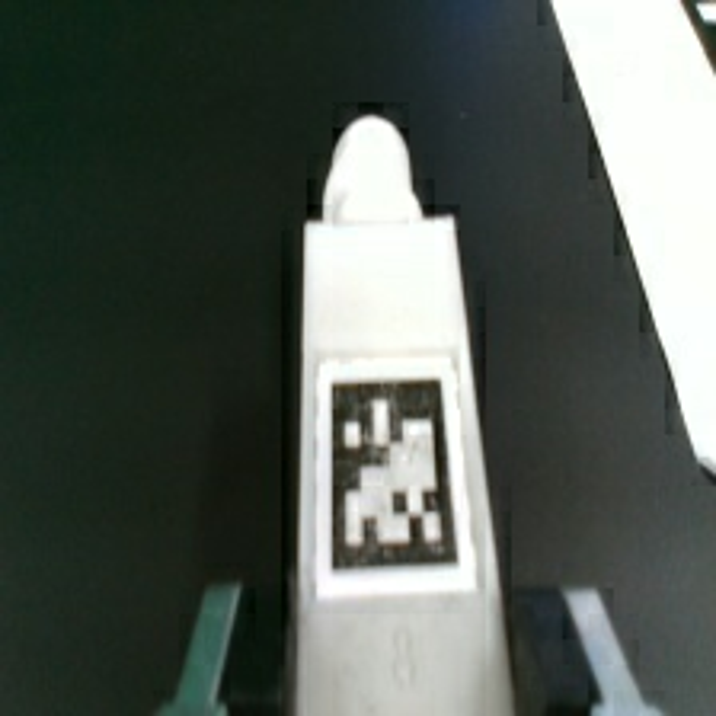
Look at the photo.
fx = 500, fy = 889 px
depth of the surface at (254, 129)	6.1 inches.
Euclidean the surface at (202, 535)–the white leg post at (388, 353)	2.2 inches.
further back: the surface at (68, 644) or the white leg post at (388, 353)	The surface at (68, 644).
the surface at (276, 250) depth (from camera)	5.5 inches.
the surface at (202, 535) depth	4.3 inches.
